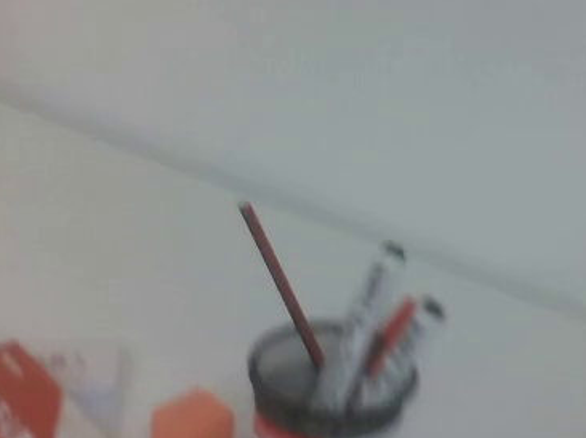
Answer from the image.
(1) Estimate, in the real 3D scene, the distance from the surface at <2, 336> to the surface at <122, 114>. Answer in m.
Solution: 0.375 meters
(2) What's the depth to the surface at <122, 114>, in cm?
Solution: 103.4 centimeters
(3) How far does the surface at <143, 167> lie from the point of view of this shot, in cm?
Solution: 103.0 centimeters
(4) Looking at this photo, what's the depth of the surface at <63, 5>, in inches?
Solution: 39.9 inches
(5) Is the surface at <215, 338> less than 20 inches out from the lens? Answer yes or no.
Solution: no
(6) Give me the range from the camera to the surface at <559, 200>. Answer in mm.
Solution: 760 millimeters
